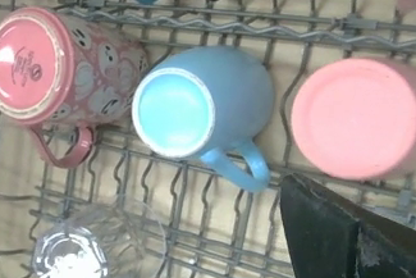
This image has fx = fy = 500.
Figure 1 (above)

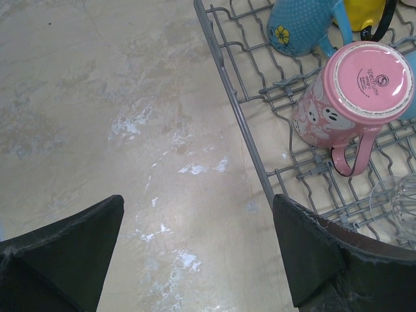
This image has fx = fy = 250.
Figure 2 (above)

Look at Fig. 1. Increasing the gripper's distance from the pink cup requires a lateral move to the right.
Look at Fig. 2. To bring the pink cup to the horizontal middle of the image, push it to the left.
